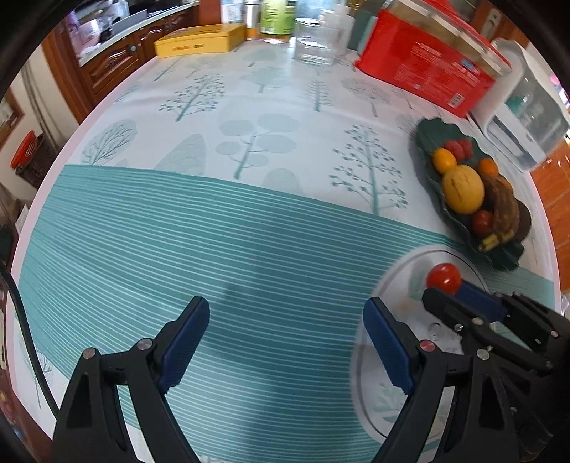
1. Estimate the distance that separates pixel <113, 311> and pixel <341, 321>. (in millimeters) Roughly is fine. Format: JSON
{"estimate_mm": 181}
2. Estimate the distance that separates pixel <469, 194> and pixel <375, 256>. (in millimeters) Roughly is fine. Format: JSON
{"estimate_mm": 127}
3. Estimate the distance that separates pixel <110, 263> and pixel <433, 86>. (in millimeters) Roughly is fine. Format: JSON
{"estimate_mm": 557}
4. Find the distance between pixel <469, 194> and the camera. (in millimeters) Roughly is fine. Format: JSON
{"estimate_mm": 158}
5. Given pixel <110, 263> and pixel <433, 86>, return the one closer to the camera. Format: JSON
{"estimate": "pixel <110, 263>"}
